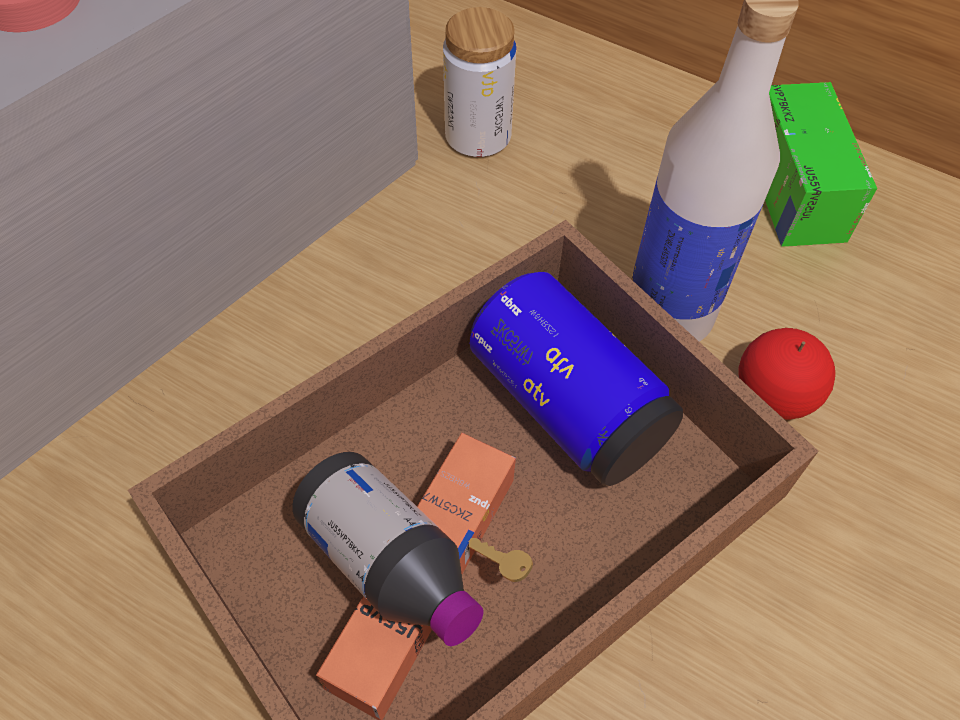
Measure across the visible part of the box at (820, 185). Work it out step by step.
True size: about 14.6 cm
Opposite edges: (814, 83), (824, 243)
Size in pixels = sqrt((824 - 814)^2 + (243 - 83)^2) = 160 px
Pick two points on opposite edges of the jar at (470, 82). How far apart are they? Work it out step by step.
True size: about 6.0 cm
Opposite edges: (444, 82), (513, 82)
Size in pixels = 513 - 444 = 69 px
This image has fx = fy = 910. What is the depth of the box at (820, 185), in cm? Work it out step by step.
Distance from the camera = focal length * true size / size in pixels = 910 * 14.6 / 160 = 83.0 cm
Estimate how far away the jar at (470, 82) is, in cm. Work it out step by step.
Distance from the camera = focal length * true size / size in pixels = 910 * 6.0 / 69 = 79.1 cm
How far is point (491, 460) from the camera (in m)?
0.642
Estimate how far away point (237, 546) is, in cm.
64.7
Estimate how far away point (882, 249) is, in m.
0.807
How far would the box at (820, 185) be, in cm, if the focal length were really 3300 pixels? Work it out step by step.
Distance from the camera = focal length * true size / size in pixels = 3300 * 14.6 / 160 = 301.1 cm
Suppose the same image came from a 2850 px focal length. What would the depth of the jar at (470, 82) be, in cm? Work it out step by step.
Distance from the camera = focal length * true size / size in pixels = 2850 * 6.0 / 69 = 247.8 cm
